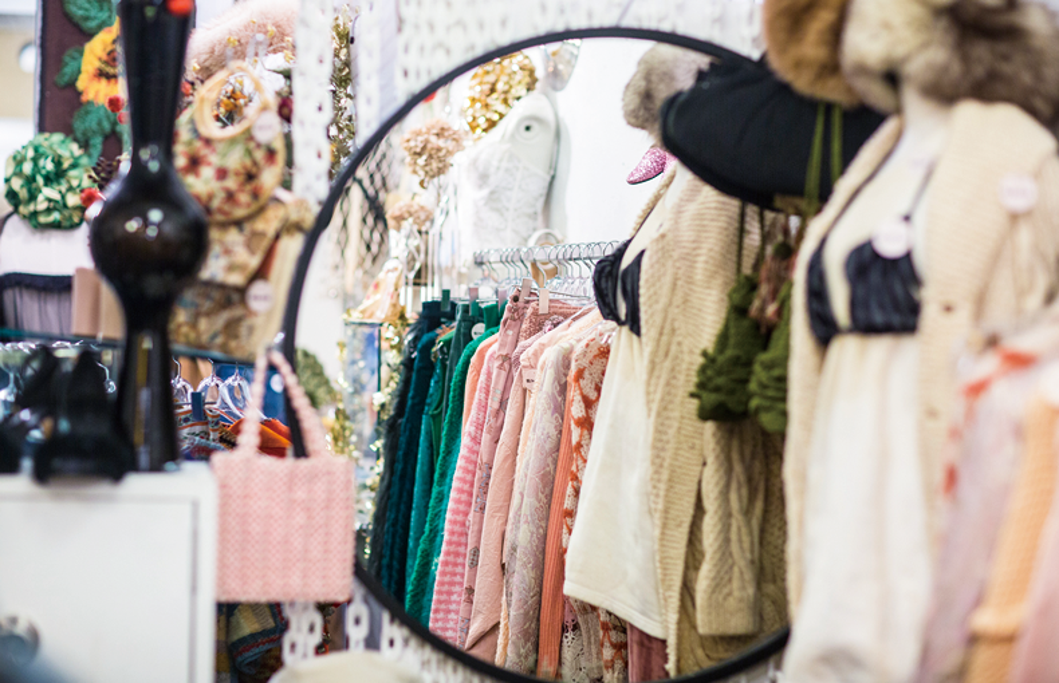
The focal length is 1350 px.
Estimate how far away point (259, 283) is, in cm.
184.2
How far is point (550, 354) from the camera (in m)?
2.314
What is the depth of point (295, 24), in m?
1.889
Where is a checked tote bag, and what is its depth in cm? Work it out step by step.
Location: (283, 512)
Edges: (272, 351), (288, 600)
Apparent span = sqrt((288 - 272)^2 + (600 - 351)^2) = 250 px
Actual span ≈ 32.0 cm
Depth = focal length * actual span / apparent span = 1350 * 32.0 / 250 = 172.8 cm
